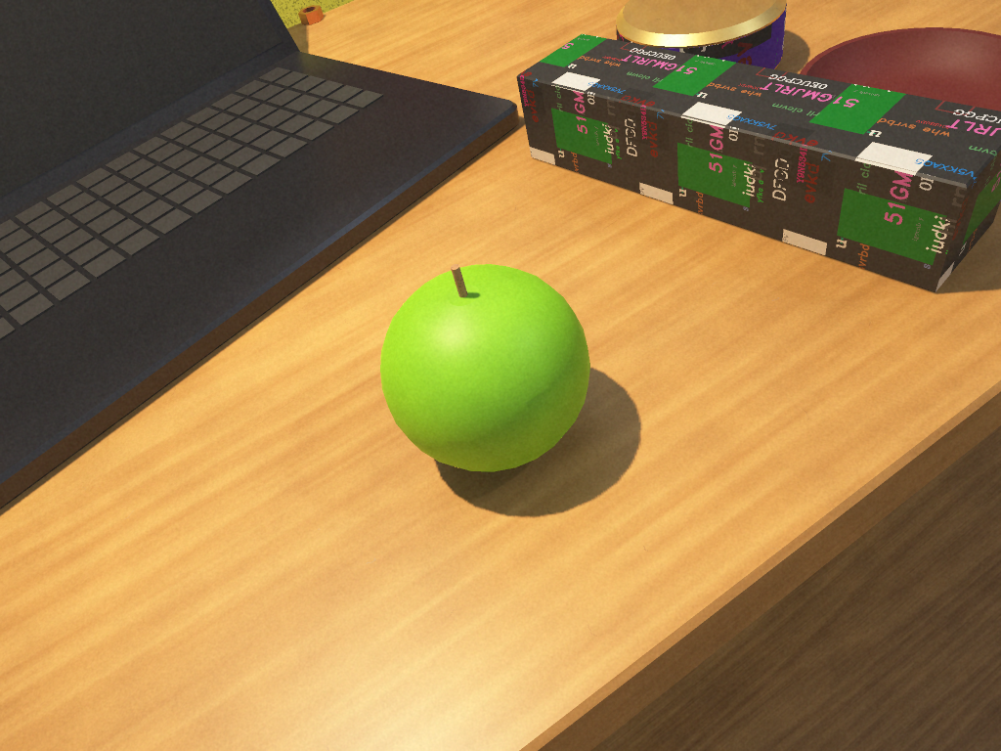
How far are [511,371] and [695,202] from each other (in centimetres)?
15.2

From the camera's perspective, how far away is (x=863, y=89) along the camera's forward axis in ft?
0.883

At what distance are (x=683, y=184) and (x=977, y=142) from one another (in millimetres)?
104

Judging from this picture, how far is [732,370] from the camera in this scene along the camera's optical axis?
24.6cm

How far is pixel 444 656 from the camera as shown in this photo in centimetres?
19.7

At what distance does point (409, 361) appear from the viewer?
20.3cm

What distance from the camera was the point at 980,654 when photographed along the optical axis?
34.88 inches

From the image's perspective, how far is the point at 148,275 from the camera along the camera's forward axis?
33.8 cm

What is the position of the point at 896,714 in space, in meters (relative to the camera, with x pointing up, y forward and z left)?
(-0.401, 0.860, -0.469)

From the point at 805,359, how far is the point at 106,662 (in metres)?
0.239

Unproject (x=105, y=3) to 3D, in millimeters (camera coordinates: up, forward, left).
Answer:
(220, 430, 234)

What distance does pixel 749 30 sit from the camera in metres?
0.346

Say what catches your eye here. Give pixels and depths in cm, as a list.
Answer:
- laptop [182, 195]: 38.5 cm
- nut [311, 15]: 56.6 cm

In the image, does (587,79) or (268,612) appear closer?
(268,612)

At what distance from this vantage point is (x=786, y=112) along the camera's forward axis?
0.269 meters

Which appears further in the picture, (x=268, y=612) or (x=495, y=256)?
(x=495, y=256)

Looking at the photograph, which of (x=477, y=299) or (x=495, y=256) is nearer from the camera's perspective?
(x=477, y=299)

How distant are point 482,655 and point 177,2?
0.447 m
